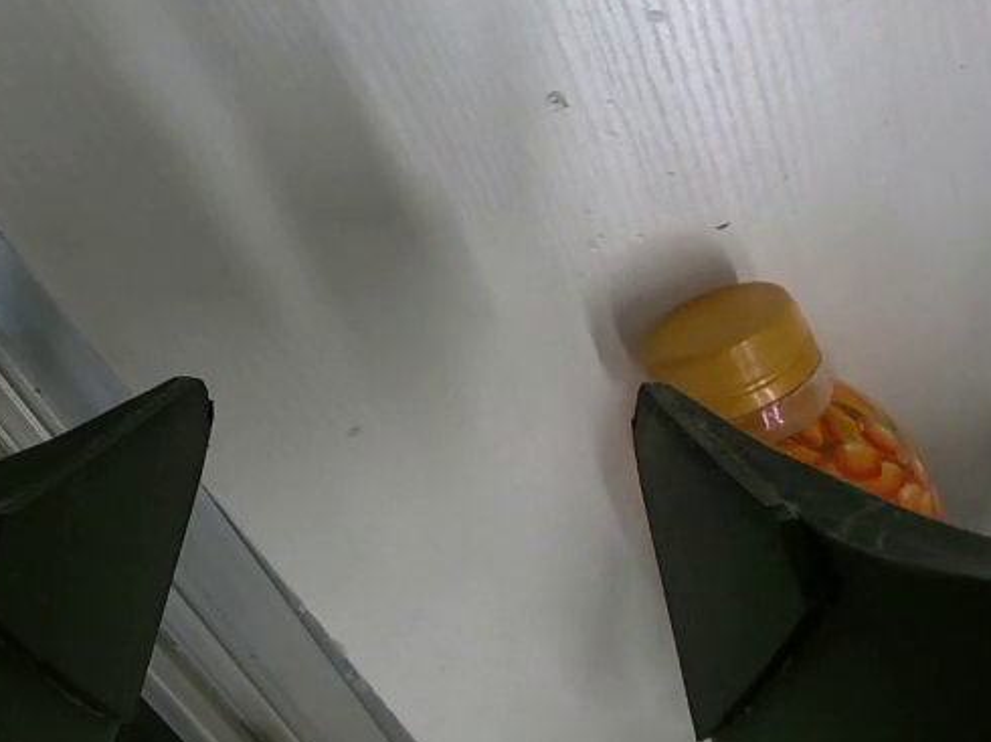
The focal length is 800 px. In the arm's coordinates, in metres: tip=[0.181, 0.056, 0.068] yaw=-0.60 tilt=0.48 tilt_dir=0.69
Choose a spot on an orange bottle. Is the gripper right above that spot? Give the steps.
Orange bottle: pixel (737, 346)
Spot straight below the gripper: (392, 276)
Gap right in the picture ≈ 0.076 m
Gap up in the picture ≈ -0.007 m
Picture right, in the arm's axes = (cos(yaw), sin(yaw)) = (cos(-0.60), sin(-0.60)) = (0.825, -0.565)
Picture up, in the arm's axes = (-sin(yaw), cos(yaw)) = (0.565, 0.825)
Move = gap right * picture right + gap up * picture up = 0.076 * (0.825, -0.565) + (-0.007) * (0.565, 0.825) = (0.059, -0.049) m
Goal = tip + move = (0.181, 0.056) + (0.059, -0.049) = (0.240, 0.007) m
Length of the move = sqrt(0.059^2 + (-0.049)^2) = 0.077 m
Lined up (within 0.02 m)? 0.077 >= 0.02, so no
